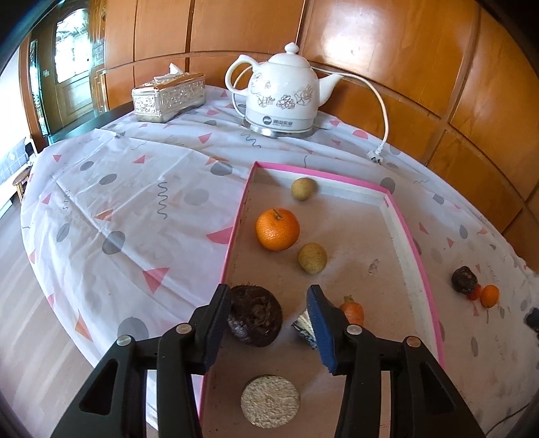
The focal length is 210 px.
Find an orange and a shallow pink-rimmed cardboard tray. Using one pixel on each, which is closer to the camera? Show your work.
Orange: pixel (278, 225), depth ~ 17.3 cm
Shallow pink-rimmed cardboard tray: pixel (354, 218), depth ~ 24.2 cm
Depths: 17.3 < 24.2
Closer to the camera: orange
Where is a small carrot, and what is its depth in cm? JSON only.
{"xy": [352, 309], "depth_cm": 14.3}
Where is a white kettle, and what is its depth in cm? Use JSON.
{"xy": [285, 93], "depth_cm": 30.6}
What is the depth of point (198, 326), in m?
0.077
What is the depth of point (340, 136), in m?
0.425
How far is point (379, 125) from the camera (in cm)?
39.4
